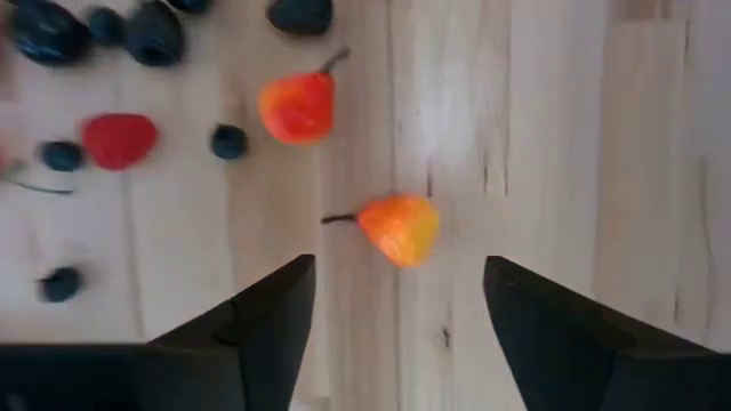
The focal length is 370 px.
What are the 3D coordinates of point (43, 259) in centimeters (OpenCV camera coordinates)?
(-14.8, 2.4, 16.9)

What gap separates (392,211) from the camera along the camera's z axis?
153 millimetres

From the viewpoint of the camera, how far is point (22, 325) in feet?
0.56

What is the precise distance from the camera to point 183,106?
0.16 metres

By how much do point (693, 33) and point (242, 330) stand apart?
224 mm

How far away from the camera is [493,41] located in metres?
0.17

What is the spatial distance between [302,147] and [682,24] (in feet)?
0.60

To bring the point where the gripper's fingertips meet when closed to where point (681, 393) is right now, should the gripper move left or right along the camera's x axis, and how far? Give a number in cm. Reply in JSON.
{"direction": "right", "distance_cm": 3.0}

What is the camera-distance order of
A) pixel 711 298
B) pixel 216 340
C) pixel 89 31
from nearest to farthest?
pixel 216 340 < pixel 89 31 < pixel 711 298

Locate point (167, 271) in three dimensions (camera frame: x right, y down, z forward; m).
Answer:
(-0.092, 0.030, 0.172)

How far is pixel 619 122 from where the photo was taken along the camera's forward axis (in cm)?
17.2

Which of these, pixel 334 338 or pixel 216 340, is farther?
pixel 334 338

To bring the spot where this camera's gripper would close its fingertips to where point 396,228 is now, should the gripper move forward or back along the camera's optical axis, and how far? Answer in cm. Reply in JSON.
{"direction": "forward", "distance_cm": 3.9}

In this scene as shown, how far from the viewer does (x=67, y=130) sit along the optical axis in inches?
6.43

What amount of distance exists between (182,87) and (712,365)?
0.607 feet

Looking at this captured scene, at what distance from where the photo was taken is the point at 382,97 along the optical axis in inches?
6.57

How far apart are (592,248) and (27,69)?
0.881ft

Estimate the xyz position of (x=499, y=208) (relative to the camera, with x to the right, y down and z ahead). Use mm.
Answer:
(63, 0, 175)

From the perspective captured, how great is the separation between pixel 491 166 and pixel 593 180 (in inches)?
1.96

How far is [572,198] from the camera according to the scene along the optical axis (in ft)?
0.58

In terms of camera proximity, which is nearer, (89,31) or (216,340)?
(216,340)

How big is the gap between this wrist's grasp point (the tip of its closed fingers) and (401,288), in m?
0.07

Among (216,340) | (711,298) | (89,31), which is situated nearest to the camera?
(216,340)

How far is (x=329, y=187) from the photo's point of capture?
17.1 cm

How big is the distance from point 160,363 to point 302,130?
0.12m

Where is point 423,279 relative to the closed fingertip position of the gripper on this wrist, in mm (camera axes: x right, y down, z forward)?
(17, 16, 68)

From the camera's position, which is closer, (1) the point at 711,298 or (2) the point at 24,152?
(2) the point at 24,152
